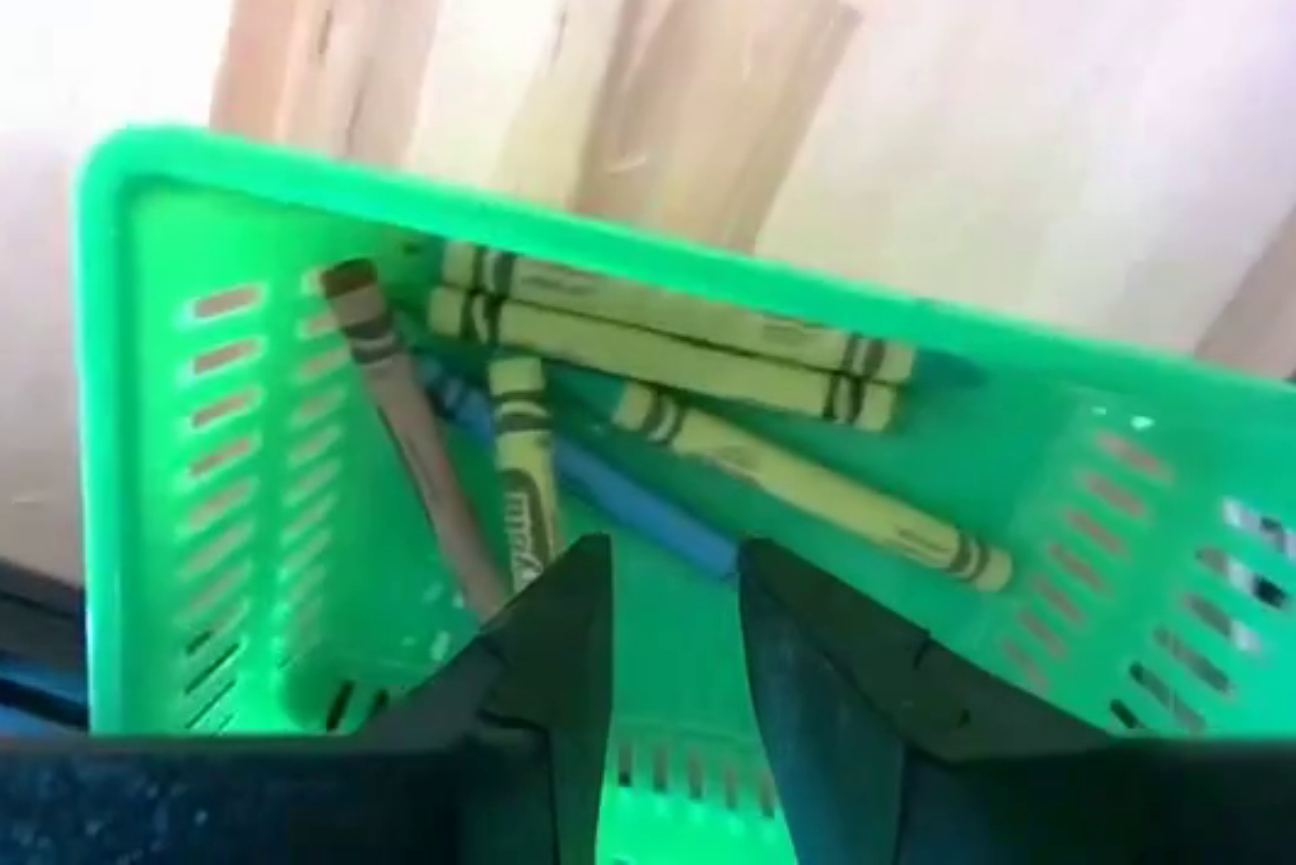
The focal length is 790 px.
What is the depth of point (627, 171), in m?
0.129
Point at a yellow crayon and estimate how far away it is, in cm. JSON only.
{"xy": [736, 332], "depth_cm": 12.8}
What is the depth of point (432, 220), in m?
0.076
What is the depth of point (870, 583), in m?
0.147
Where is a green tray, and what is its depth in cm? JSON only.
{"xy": [1165, 476], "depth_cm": 11.9}
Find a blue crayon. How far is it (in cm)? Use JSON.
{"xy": [673, 527], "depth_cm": 13.9}
